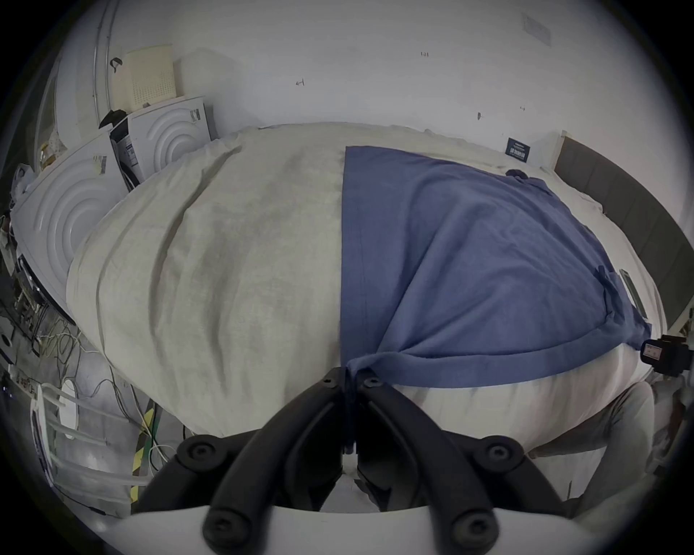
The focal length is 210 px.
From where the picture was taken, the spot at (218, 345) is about 0.136 m away.
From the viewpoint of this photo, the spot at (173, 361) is 0.126 m away.
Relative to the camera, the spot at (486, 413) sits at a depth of 0.109 m.
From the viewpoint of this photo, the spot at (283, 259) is 0.189 m away.
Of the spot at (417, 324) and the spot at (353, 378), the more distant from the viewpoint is the spot at (417, 324).
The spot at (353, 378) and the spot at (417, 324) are 0.070 m apart.
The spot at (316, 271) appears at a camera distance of 0.182 m.
